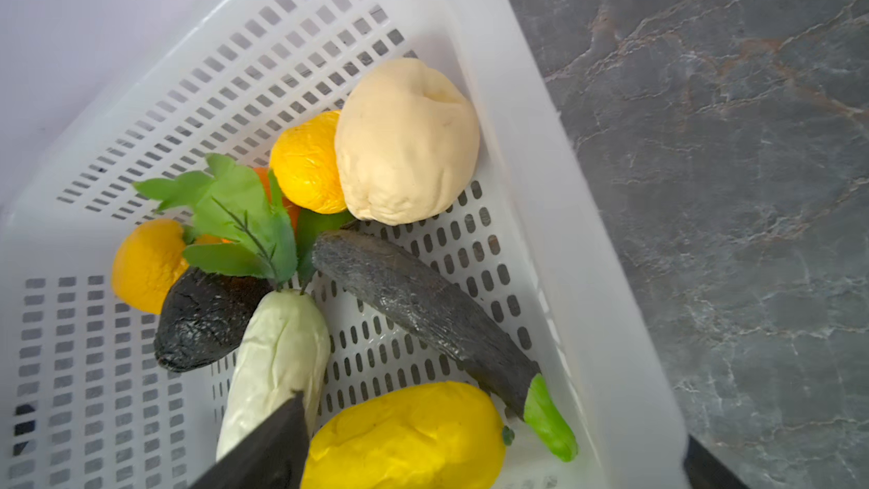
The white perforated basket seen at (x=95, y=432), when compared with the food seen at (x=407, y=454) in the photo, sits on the left.
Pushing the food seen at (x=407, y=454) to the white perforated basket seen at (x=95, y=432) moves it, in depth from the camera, farther
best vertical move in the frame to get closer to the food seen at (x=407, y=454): down
